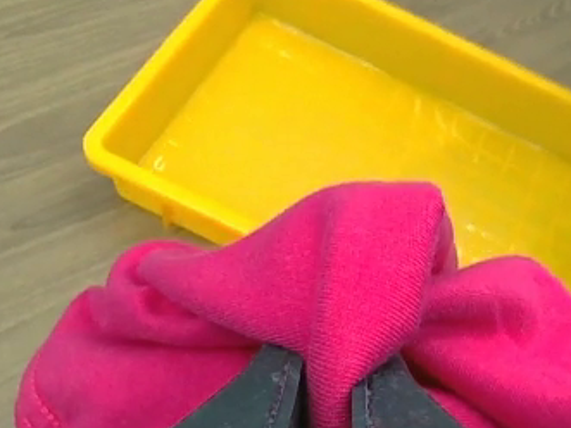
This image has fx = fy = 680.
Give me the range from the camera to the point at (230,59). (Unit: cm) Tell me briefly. It's 58.1 centimetres away.
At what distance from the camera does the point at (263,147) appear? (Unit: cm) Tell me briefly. Looks like 53.9 centimetres.
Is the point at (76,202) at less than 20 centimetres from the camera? nope
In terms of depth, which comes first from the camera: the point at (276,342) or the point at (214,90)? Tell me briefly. The closer one is the point at (276,342).
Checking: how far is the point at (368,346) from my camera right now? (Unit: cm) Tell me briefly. That's 10.8 centimetres.
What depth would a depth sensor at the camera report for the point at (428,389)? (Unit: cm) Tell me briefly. Somewhere near 12.1 centimetres.
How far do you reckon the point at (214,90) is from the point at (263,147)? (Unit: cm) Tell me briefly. Roughly 6.6 centimetres in a straight line.
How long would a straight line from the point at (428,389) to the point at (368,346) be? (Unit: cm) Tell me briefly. Estimated: 2.1 centimetres.
